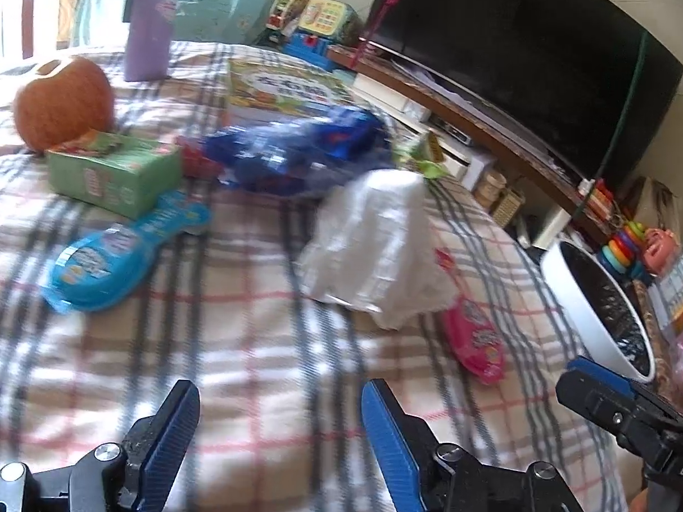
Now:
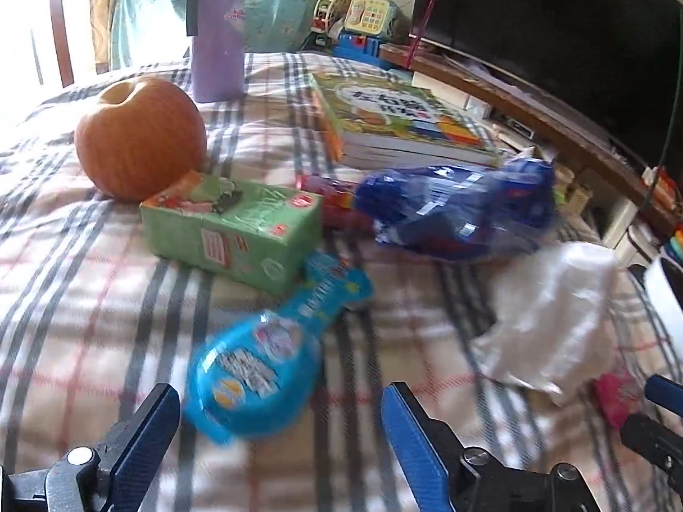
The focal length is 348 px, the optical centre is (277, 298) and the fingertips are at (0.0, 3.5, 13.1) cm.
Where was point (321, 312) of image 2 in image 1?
[161, 230]
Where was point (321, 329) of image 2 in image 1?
[159, 242]
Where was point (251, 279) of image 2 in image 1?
[116, 207]
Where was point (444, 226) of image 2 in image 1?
[266, 163]
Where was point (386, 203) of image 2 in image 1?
[227, 150]
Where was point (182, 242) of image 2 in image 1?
[72, 180]
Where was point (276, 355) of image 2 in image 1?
[112, 251]
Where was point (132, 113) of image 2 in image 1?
[54, 84]
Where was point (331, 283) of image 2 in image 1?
[175, 211]
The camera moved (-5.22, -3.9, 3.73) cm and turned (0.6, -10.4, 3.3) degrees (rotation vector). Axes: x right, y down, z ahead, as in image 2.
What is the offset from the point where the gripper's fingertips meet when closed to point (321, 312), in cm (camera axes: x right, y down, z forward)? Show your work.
In image 1: (161, 230)
Lens distortion: too large to triangulate
Estimated depth ≈ 15.4 cm
Right of the camera = (x - centre x) · depth / focal length = (321 - 277) · 15.4 / 348 = 1.9 cm
Down from the camera = (y - centre y) · depth / focal length = (312 - 298) · 15.4 / 348 = 0.6 cm
From the fingertips = (right, down, depth) - fingertips = (1.9, 0.6, 15.4) - (0.0, 3.5, 13.1) = (1.9, -2.9, 2.3) cm
If I closed now, would that point be between the fingertips? no
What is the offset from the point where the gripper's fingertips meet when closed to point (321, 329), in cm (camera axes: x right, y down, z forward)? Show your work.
In image 1: (159, 242)
Lens distortion: too large to triangulate
Estimated depth ≈ 15.1 cm
Right of the camera = (x - centre x) · depth / focal length = (321 - 277) · 15.1 / 348 = 1.9 cm
Down from the camera = (y - centre y) · depth / focal length = (329 - 298) · 15.1 / 348 = 1.3 cm
From the fingertips = (right, down, depth) - fingertips = (1.9, 1.3, 15.1) - (0.0, 3.5, 13.1) = (1.9, -2.2, 2.0) cm
If I closed now, would that point be between the fingertips? no
